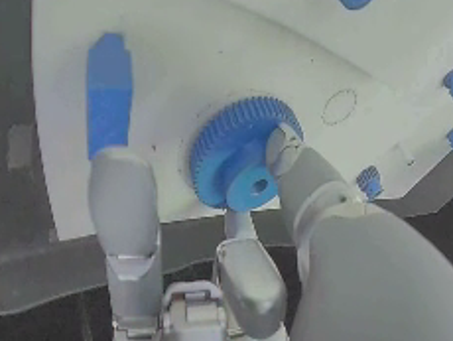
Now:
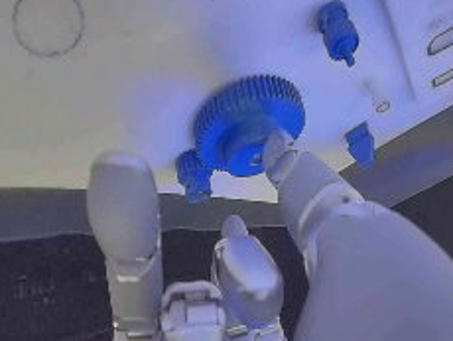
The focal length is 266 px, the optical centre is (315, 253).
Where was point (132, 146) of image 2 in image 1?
[342, 171]
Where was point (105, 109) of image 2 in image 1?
[341, 150]
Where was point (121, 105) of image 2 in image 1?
[349, 147]
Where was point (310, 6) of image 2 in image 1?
[442, 77]
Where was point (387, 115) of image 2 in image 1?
out of view
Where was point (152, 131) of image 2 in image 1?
[356, 160]
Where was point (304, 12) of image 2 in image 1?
[439, 81]
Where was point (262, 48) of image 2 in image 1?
[419, 103]
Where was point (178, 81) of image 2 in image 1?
[379, 129]
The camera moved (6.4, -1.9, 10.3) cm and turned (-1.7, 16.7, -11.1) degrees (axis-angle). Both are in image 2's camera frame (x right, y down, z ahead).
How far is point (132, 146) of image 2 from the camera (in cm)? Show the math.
In image 1: (342, 171)
Lens distortion: too large to triangulate
Depth by eye ≈ 11.3 cm
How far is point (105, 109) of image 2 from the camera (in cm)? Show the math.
In image 1: (341, 150)
Lens distortion: too large to triangulate
Depth by eye ≈ 8.4 cm
